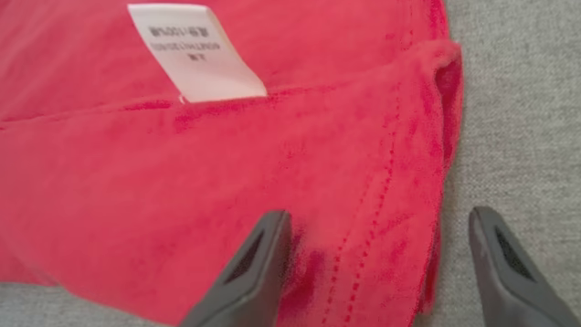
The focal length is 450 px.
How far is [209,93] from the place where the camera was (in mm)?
157

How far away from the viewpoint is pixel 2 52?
0.881 ft

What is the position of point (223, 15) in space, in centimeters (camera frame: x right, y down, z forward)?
(-2.5, -5.8, 19.3)

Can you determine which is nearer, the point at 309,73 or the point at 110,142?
the point at 309,73

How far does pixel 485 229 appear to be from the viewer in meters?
0.090

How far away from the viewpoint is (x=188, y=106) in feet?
0.548

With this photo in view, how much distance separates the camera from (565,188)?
9.4 cm

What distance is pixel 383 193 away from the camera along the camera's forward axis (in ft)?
0.371

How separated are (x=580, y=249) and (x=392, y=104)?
0.208ft

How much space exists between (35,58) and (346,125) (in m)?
0.170

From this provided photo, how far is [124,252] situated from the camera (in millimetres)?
145

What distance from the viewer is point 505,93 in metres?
0.115

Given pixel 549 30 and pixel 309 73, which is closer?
pixel 549 30

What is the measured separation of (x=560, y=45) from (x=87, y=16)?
204mm

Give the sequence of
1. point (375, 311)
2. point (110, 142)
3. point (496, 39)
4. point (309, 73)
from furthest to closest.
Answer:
1. point (110, 142)
2. point (309, 73)
3. point (496, 39)
4. point (375, 311)

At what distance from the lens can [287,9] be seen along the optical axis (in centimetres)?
17.9

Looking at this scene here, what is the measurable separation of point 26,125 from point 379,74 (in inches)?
5.76

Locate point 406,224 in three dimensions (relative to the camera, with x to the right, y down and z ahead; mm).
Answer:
(28, 15, 106)

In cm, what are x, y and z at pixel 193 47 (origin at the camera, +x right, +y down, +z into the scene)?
(-2.6, -3.2, 13.9)

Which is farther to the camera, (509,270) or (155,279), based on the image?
(155,279)

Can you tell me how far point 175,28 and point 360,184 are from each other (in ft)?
0.214

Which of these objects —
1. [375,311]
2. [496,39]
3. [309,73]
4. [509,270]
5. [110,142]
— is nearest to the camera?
[509,270]

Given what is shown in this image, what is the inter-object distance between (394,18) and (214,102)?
0.066m
